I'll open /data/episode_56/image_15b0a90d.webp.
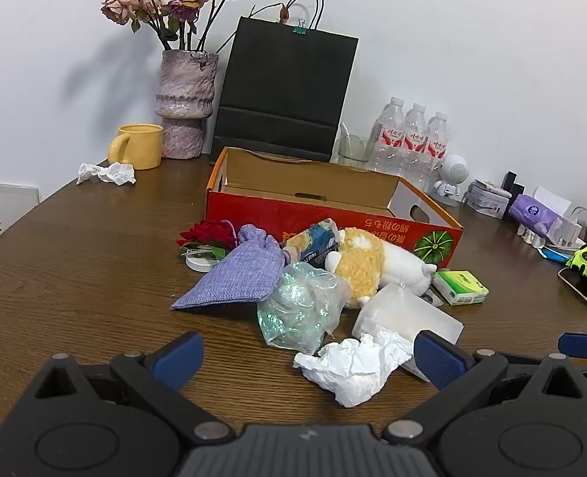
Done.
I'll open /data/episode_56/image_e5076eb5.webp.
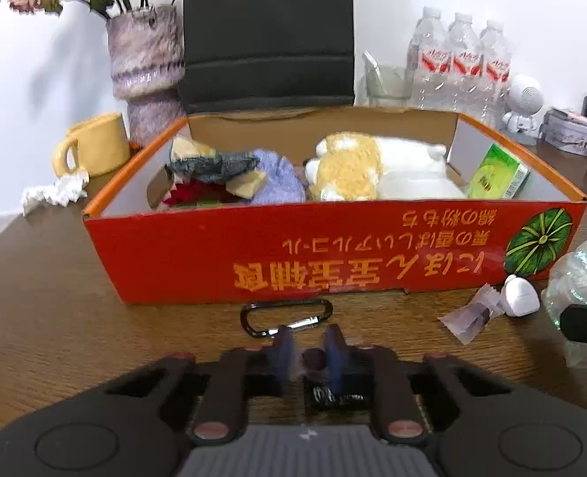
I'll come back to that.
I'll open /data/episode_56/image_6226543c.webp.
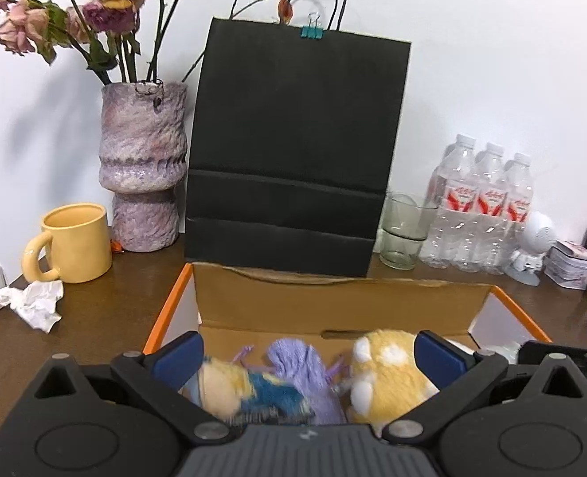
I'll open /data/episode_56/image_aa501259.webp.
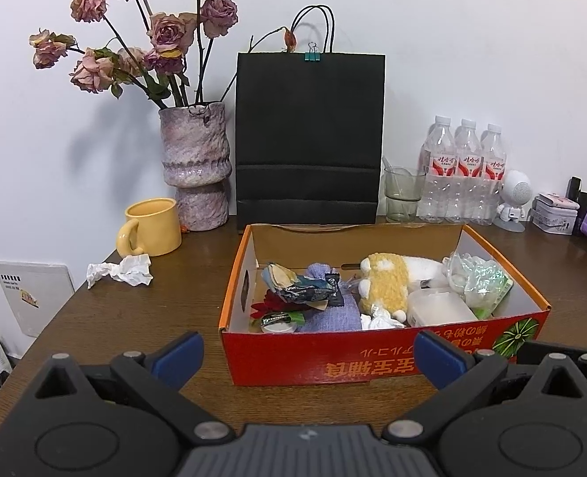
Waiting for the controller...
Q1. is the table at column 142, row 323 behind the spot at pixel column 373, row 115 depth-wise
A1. no

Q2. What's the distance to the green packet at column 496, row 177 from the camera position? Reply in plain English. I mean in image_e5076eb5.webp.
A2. 246 mm or so.

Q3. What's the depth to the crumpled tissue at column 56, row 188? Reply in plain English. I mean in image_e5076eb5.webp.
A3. Its depth is about 370 mm.

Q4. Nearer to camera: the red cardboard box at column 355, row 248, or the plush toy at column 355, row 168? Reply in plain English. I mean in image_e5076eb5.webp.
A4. Going with the red cardboard box.

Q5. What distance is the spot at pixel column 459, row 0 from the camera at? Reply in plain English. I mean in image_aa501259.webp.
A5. The depth is 503 mm.

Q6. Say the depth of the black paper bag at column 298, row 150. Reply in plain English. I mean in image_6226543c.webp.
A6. I'd say 398 mm.

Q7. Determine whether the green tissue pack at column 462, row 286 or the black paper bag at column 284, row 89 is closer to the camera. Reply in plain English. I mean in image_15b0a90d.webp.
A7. Pretty sure it's the green tissue pack.

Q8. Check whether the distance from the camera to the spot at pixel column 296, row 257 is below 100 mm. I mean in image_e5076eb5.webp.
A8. no

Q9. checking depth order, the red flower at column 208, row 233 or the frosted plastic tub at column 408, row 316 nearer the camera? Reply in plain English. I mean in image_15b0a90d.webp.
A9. Should be the frosted plastic tub.

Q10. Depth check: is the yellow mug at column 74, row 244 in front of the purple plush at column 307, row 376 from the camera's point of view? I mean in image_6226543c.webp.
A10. no

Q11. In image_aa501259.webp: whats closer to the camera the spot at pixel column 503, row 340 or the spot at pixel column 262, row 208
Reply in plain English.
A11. The spot at pixel column 503, row 340, I think.

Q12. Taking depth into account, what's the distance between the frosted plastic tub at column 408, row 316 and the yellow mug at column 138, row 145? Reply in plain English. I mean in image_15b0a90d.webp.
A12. That's roughly 553 mm.

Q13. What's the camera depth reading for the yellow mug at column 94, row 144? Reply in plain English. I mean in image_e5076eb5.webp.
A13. Looks like 412 mm.

